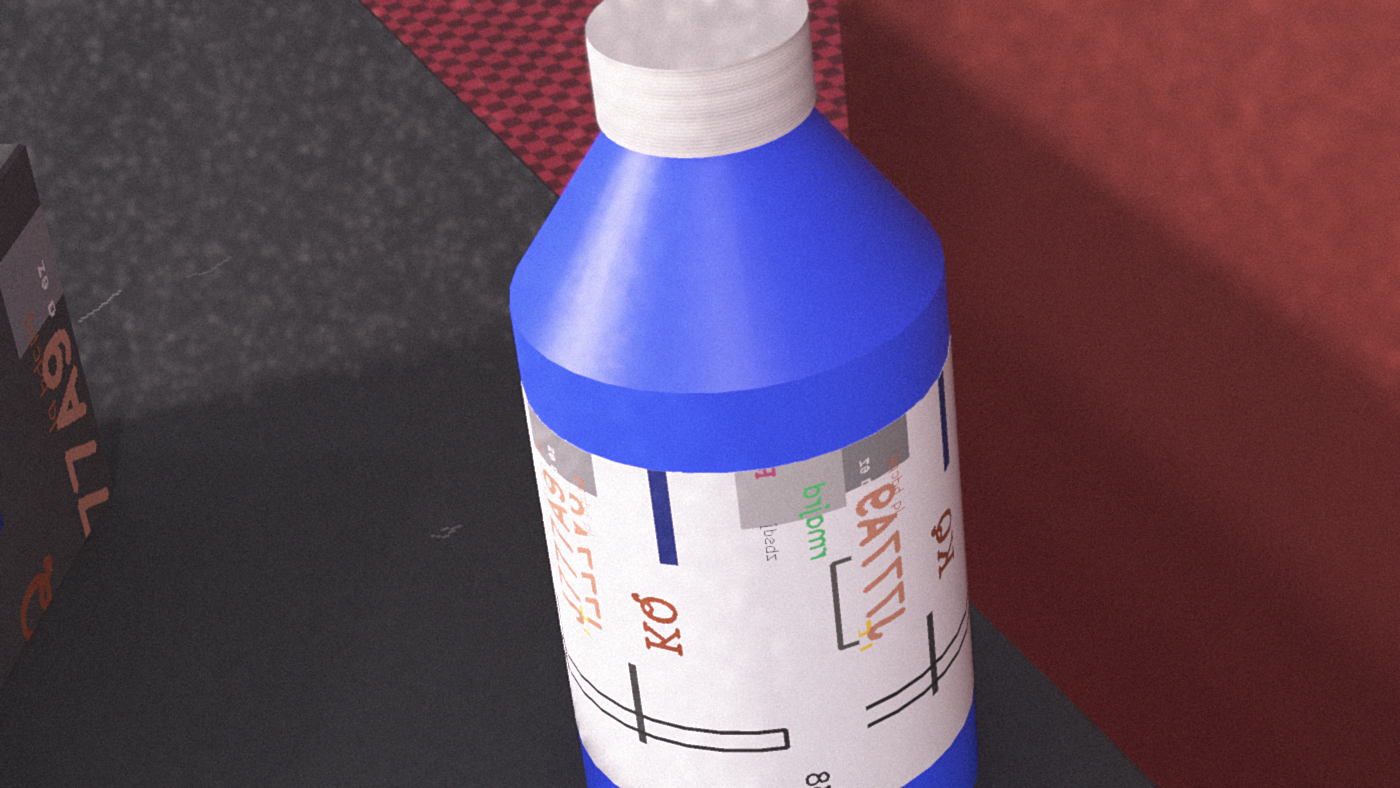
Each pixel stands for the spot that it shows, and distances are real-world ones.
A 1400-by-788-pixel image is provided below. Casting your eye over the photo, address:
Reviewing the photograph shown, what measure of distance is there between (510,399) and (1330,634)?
277mm

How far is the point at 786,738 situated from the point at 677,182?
0.085m

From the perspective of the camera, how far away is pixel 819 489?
40.6 centimetres

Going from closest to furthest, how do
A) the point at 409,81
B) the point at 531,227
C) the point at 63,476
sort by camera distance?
1. the point at 63,476
2. the point at 531,227
3. the point at 409,81

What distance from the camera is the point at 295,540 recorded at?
53.5 cm

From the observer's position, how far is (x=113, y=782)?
1.587ft

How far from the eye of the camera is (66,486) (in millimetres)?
533

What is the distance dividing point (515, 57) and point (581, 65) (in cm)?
7.0

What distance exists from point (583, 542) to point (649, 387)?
0.034 m

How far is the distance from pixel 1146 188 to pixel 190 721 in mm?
353

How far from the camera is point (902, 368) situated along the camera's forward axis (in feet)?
1.332

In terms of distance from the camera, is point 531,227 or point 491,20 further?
point 491,20

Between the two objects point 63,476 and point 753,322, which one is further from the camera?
point 63,476

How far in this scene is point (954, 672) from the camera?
0.443 metres

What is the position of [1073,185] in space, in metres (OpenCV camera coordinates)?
(0.100, -0.056, 0.802)

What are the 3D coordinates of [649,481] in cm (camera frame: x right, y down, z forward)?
(-0.7, 1.2, 40.6)

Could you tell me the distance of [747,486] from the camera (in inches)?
15.88

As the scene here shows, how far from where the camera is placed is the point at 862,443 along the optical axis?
0.406 meters

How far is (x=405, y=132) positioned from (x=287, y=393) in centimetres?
10.5

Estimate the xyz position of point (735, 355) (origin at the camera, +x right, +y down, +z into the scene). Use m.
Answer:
(0.005, -0.005, 0.395)

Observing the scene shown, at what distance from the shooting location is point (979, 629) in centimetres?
49.4

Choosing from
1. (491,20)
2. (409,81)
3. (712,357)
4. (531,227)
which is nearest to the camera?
(712,357)
